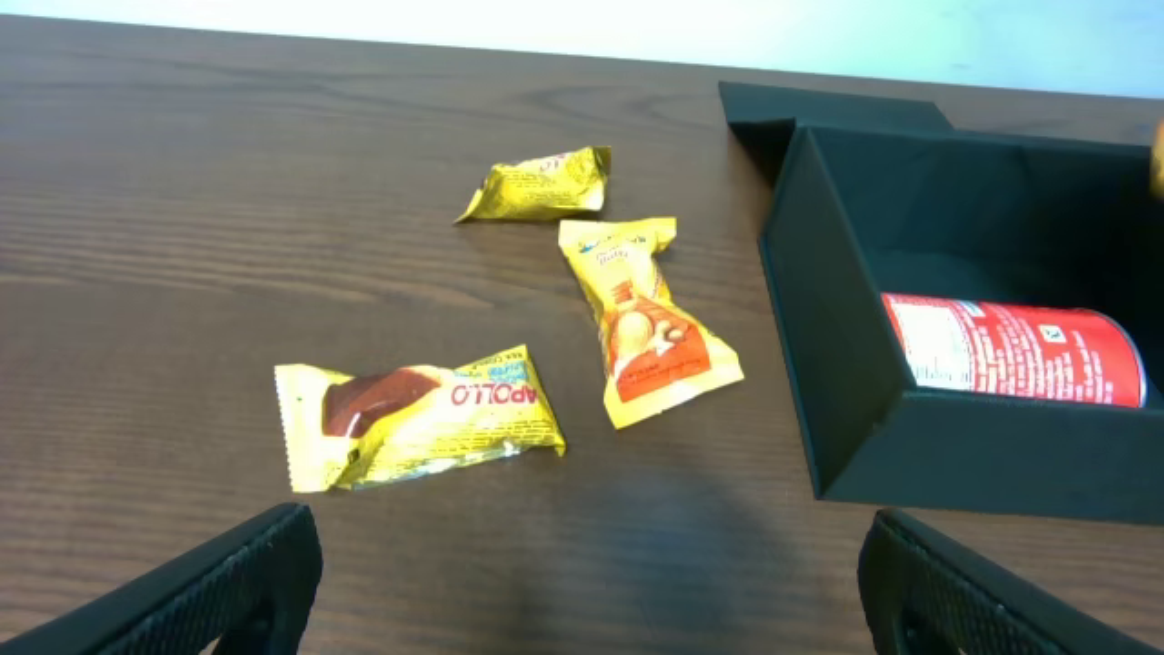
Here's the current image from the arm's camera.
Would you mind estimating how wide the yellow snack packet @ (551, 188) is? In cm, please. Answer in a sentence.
The span of the yellow snack packet @ (551, 188) from edge to edge is 3.7 centimeters.
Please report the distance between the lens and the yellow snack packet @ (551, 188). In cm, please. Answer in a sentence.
Relative to the camera, the yellow snack packet @ (551, 188) sits at a depth of 35.9 centimeters.
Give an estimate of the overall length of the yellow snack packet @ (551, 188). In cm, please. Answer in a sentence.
The actual length of the yellow snack packet @ (551, 188) is close to 8.6 centimeters.
